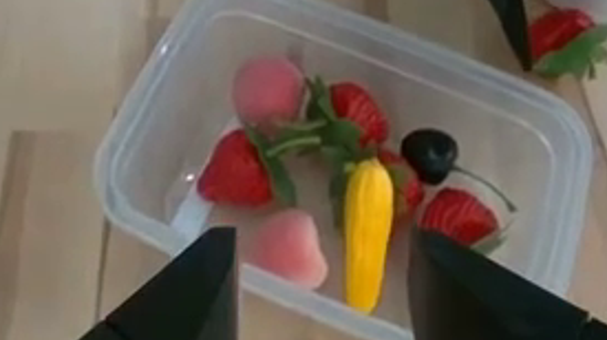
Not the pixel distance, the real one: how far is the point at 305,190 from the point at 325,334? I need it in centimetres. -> Looks like 6.2 centimetres.
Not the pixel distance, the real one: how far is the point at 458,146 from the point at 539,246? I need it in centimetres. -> Looks like 6.1 centimetres.
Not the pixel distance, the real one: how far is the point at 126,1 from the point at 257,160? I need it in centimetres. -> Looks like 11.6 centimetres.
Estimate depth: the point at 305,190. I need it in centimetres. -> 31.7 centimetres, roughly.
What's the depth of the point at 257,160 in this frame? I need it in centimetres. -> Around 29.6 centimetres.
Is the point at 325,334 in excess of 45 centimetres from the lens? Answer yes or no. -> no
